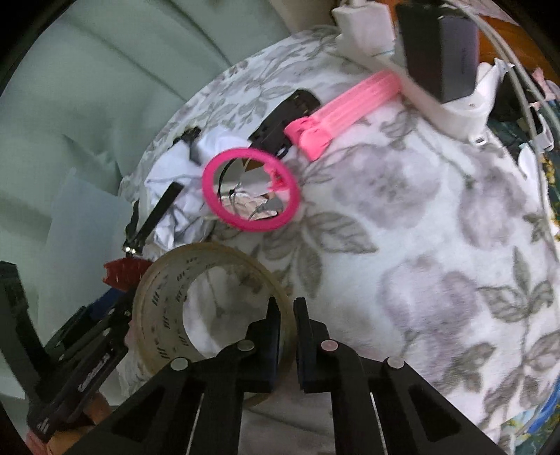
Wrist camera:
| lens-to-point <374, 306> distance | 4 inches. |
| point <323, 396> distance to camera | 4 inches. |
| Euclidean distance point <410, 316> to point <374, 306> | 1 inch. |
